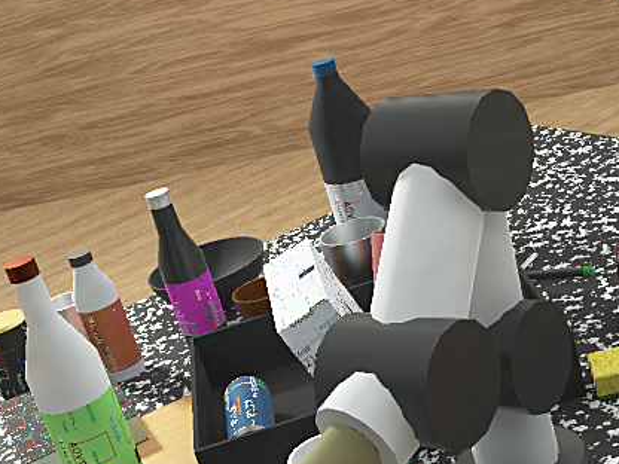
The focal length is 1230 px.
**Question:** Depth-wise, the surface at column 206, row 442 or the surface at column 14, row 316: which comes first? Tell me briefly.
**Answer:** The surface at column 206, row 442 is nearer the lens.

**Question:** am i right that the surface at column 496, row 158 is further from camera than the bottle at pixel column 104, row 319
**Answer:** No.

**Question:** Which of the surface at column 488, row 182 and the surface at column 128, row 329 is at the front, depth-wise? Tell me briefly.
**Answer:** The surface at column 488, row 182, I think.

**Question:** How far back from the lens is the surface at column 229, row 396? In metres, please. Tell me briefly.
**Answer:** Somewhere near 1.4 meters.

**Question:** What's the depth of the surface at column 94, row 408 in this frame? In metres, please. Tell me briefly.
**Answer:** Somewhere near 1.2 meters.

